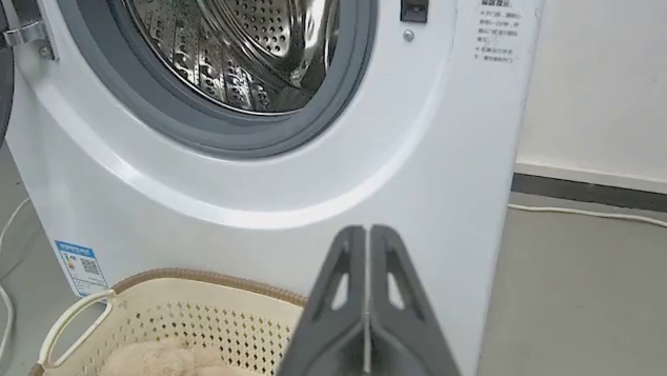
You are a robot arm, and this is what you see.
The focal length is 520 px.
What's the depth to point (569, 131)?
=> approximately 943 millimetres
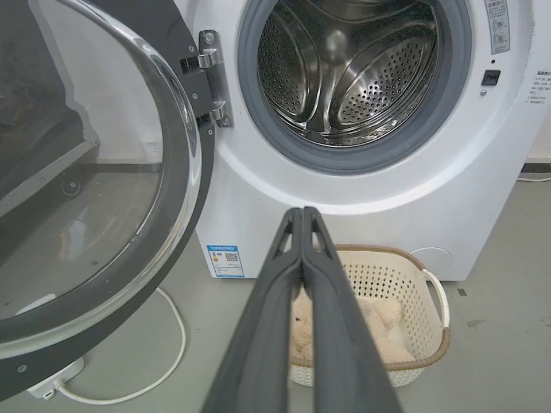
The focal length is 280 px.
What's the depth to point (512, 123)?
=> approximately 379 millimetres
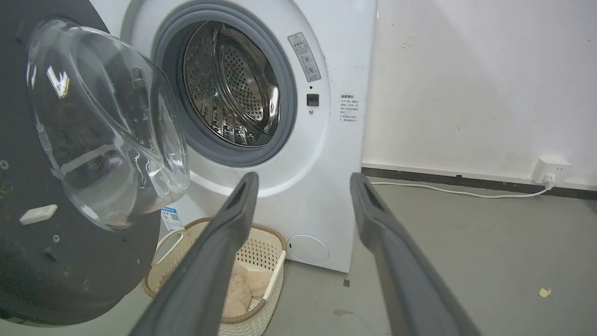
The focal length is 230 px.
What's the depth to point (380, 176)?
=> approximately 1032 millimetres
